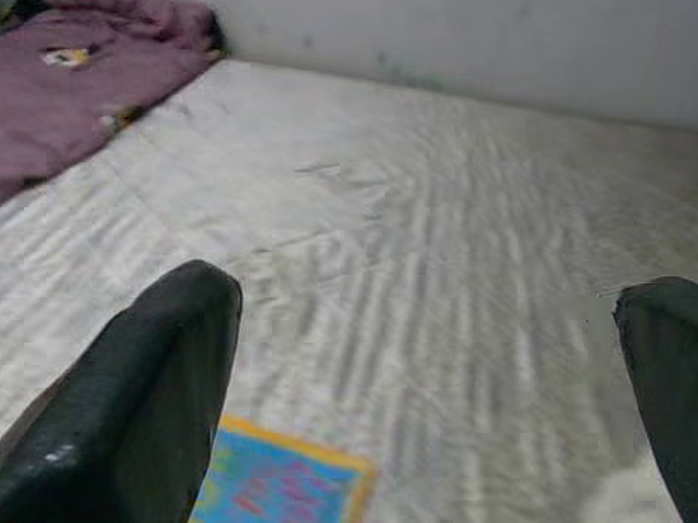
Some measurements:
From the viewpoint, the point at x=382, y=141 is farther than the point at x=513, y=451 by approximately 55 cm.
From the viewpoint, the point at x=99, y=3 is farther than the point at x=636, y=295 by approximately 123 cm.
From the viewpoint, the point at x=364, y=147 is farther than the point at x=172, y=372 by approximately 98 cm.
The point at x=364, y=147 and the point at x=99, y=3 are 74 cm apart.
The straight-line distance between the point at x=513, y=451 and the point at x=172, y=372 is 51 cm.
